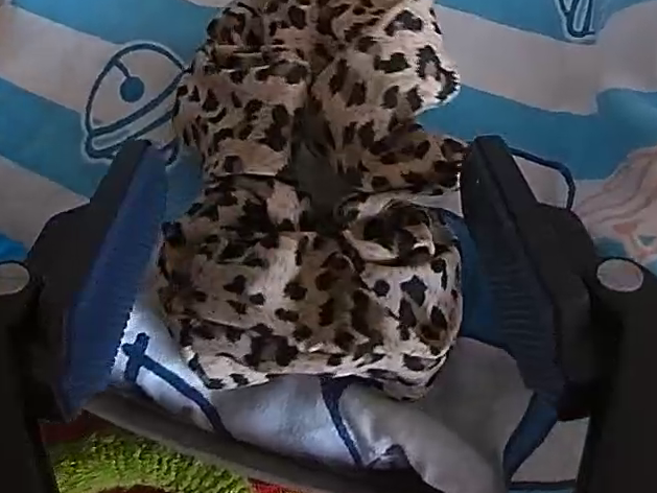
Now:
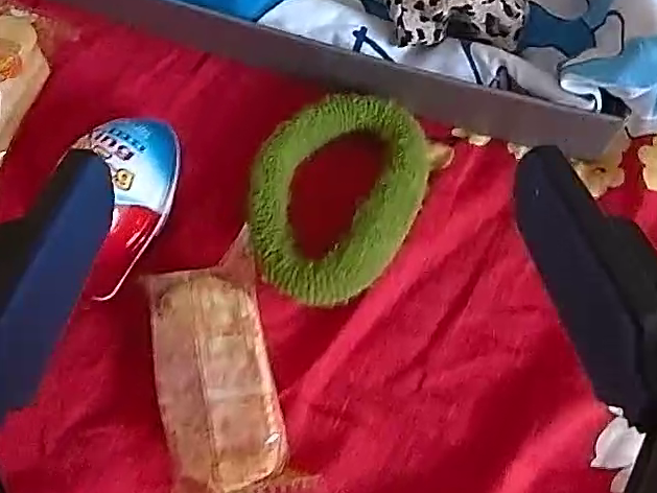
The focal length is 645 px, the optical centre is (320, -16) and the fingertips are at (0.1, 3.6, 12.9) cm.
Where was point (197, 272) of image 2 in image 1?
out of view
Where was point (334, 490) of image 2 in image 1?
out of view
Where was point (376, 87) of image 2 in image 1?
[169, 441]
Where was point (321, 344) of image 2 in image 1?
out of view
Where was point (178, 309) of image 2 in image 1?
out of view
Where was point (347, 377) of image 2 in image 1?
out of view
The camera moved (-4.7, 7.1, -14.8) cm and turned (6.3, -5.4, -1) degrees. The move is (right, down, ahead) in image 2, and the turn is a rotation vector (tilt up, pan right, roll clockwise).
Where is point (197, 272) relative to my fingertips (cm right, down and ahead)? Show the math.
Same point in image 1: out of view, so can't triangulate
Estimated depth ≈ 20.1 cm
Right of the camera ≈ -4.2 cm
Down from the camera ≈ 9.8 cm
Offset = (right, down, depth) - fingertips = (-4.2, 9.8, 20.1) - (0.1, 3.6, 12.9) = (-4.3, 6.2, 7.2) cm
Would closing now pinch that exact spot? no
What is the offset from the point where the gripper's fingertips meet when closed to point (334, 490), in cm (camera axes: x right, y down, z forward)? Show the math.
Same point in image 1: out of view, so can't triangulate
Estimated depth ≈ 16.5 cm
Right of the camera ≈ 0.5 cm
Down from the camera ≈ 16.8 cm
Offset = (right, down, depth) - fingertips = (0.5, 16.8, 16.5) - (0.1, 3.6, 12.9) = (0.4, 13.2, 3.6) cm
Would closing now pinch that exact spot? no
